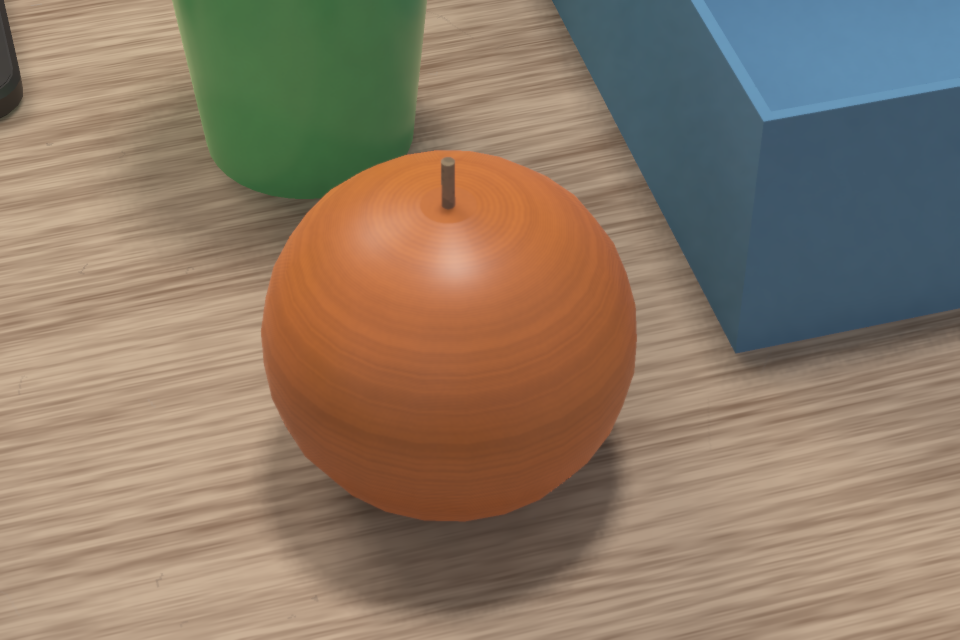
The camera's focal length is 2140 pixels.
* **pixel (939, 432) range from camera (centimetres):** 44
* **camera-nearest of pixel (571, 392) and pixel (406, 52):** pixel (571, 392)
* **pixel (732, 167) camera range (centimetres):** 43
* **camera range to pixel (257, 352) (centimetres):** 45
